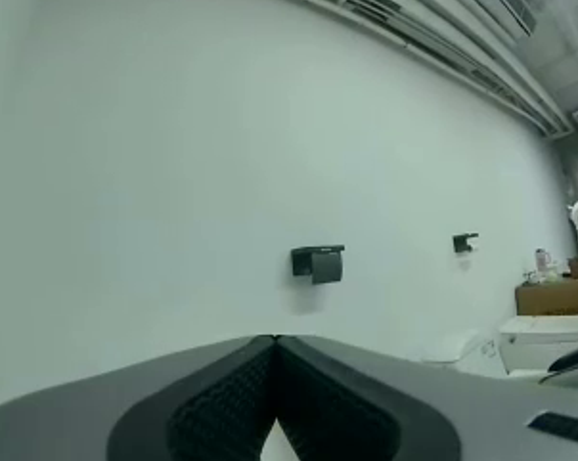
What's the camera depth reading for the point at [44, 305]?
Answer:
The distance between the lens and the point at [44, 305] is 2.2 feet.
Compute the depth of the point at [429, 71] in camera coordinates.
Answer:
The distance from the camera to the point at [429, 71] is 6.4 feet.
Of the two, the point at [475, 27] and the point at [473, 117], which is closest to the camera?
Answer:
Between the point at [475, 27] and the point at [473, 117], the one more in the foreground is the point at [475, 27].
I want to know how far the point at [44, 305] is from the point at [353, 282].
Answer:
Taking depth into account, the point at [44, 305] and the point at [353, 282] are 3.5 feet apart.
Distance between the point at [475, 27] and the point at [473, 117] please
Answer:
Measured in 3D, the distance from the point at [475, 27] to the point at [473, 117] is 2.6 feet.
